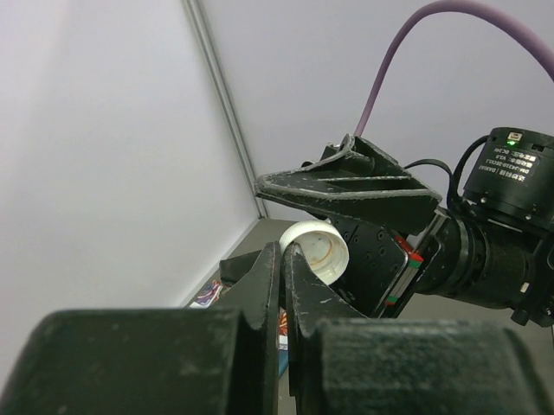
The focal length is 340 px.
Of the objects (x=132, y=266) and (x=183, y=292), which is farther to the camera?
(x=183, y=292)

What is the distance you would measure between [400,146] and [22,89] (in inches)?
28.30

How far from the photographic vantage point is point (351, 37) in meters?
0.677

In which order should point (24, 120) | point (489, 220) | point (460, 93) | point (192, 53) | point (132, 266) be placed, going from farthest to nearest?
point (192, 53)
point (132, 266)
point (460, 93)
point (24, 120)
point (489, 220)

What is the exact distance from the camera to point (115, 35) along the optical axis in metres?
0.656

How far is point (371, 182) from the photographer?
0.536 feet

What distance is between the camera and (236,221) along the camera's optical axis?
1.011 meters

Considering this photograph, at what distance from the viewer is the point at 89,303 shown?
64.9 centimetres

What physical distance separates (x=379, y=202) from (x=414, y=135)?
65.5cm

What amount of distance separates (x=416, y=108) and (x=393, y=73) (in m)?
0.086

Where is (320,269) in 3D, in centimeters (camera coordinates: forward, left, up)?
(15.4, -1.8, -2.8)

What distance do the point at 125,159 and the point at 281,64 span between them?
40.8 cm

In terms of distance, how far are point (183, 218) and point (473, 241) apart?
0.725 m

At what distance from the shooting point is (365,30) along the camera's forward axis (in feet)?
2.156

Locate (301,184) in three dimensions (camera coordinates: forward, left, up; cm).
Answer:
(13.9, -0.8, 1.0)

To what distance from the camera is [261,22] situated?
29.54 inches

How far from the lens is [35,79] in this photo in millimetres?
548

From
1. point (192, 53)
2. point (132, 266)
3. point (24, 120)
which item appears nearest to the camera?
point (24, 120)

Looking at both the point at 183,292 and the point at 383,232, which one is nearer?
the point at 383,232

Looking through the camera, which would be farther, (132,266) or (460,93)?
(132,266)

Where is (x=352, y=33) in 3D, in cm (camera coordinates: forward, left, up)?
(67.2, -14.3, 35.0)

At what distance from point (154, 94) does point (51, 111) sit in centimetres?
22.1

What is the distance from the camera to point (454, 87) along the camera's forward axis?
2.095 feet
